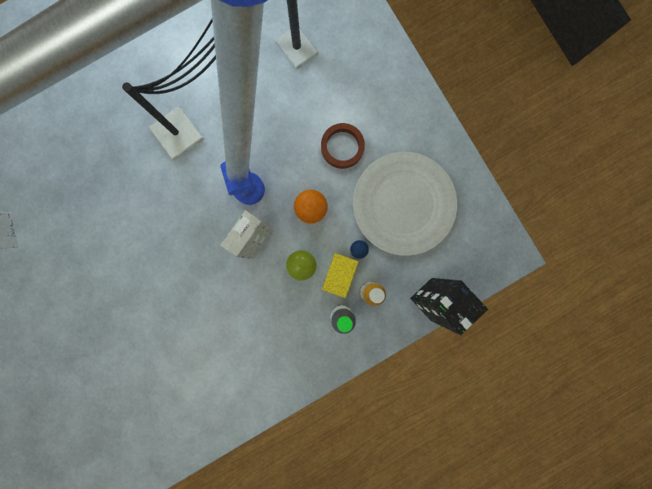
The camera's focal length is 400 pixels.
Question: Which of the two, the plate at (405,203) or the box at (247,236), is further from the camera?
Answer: The farther one is the plate.

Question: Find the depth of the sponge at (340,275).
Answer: About 91.4 cm from the camera.

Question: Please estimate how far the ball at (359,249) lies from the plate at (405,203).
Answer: roughly 16.3 cm

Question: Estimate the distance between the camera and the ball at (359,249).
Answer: Estimated at 90.7 cm.

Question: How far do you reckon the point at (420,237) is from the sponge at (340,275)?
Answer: That's roughly 21.1 cm.

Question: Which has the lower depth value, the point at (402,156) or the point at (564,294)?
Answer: The point at (402,156) is closer.

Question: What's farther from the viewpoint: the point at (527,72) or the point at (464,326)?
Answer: I think the point at (527,72).

